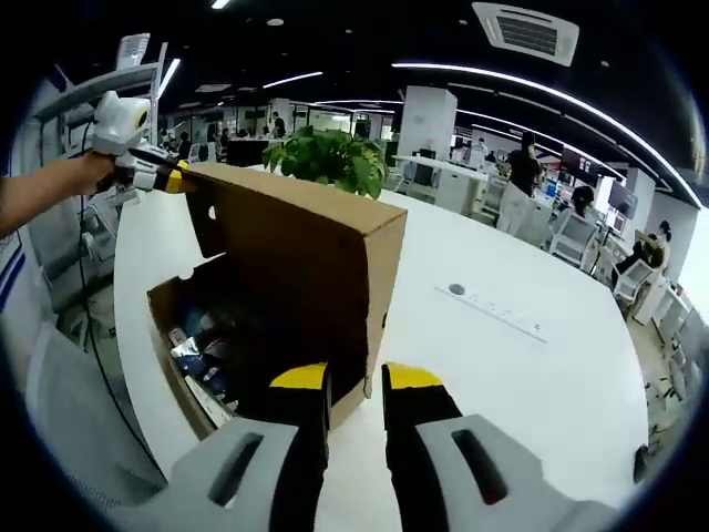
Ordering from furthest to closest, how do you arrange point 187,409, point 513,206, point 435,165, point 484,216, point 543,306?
point 435,165 > point 484,216 > point 513,206 > point 543,306 > point 187,409

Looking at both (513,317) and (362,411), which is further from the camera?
(513,317)

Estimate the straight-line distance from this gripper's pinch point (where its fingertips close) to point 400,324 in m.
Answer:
0.26

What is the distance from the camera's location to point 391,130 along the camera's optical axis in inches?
208.66

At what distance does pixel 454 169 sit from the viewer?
293.4 centimetres

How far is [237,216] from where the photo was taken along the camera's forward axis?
254 millimetres

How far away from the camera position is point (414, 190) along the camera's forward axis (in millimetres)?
4257

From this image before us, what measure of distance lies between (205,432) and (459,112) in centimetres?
712.1

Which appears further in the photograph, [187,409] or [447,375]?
[447,375]

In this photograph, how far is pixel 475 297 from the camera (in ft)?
1.50

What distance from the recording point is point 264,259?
253 mm

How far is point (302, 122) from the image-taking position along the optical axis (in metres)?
5.46

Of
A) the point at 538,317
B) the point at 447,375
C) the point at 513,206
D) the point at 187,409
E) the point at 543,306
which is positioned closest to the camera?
the point at 187,409

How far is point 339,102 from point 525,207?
5.51 metres

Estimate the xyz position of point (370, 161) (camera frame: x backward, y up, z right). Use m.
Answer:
(-0.627, 0.289, 0.042)

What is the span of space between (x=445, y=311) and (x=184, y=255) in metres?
0.62

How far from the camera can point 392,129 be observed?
5.25 meters

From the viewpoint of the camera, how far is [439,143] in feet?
15.39

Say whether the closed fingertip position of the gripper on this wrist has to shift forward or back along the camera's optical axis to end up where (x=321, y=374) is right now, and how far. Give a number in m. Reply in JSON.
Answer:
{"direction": "back", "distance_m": 0.039}

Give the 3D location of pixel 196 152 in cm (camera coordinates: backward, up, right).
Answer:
(-396.9, 248.8, -360.9)

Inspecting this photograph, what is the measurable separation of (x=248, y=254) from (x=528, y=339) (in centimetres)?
50.9

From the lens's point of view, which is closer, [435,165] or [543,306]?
[543,306]

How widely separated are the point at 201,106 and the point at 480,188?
22.658ft

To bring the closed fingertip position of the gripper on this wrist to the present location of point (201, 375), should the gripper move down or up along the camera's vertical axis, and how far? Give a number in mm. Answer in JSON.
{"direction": "down", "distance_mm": 62}

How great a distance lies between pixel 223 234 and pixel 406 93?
235.76 inches

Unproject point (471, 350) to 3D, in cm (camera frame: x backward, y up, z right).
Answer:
(-33.2, -14.6, 19.0)

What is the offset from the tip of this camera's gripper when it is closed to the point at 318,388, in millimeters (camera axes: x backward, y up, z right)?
(50, 8, -25)
